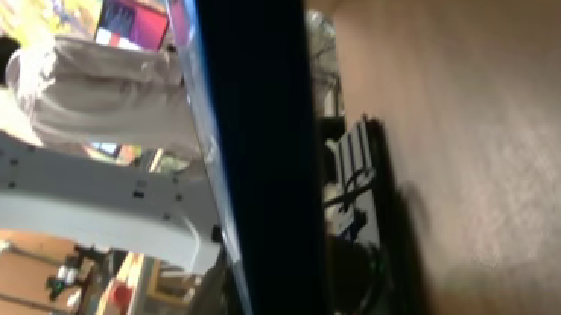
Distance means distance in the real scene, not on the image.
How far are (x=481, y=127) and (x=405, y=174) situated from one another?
10.0cm

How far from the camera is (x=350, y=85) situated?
69.0 cm

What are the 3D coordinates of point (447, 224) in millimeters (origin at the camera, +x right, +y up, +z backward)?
(137, -54, -418)

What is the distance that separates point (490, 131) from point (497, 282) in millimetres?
121

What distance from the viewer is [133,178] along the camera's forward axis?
0.37m

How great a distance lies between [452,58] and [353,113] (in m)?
0.18

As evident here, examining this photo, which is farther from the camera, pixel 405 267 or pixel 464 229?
pixel 405 267

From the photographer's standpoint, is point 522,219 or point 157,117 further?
point 157,117

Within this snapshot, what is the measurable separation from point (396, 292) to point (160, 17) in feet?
7.70

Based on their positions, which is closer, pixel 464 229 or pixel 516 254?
pixel 516 254

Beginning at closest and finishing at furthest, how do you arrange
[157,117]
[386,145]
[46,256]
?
[386,145] → [157,117] → [46,256]

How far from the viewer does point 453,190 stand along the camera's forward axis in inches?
16.75

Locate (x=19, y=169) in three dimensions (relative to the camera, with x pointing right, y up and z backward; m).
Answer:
(-0.183, -0.008, -0.339)

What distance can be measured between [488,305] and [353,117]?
0.33 meters

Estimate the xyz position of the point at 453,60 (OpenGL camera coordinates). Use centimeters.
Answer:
(17.0, 9.6, -48.6)

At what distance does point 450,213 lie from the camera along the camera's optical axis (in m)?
0.42

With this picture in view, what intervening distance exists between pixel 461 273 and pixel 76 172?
296 mm

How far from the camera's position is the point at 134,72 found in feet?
4.47

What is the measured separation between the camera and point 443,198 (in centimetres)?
43.5

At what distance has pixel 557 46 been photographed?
1.223 ft

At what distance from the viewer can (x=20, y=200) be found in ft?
1.08

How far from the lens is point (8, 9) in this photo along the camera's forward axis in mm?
2708

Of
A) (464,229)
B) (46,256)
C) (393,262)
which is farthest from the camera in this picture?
(46,256)
